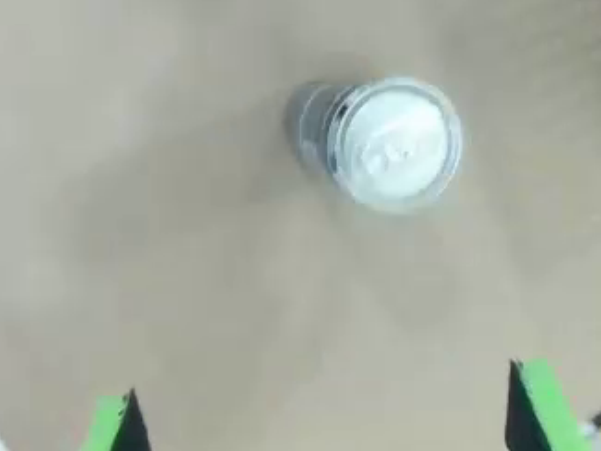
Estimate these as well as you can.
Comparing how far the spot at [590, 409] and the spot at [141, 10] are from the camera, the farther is the spot at [590, 409].
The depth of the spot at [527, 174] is 17.0 in.
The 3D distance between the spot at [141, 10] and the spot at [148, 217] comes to 4.8 in.
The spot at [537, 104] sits 16.6 in from the camera.
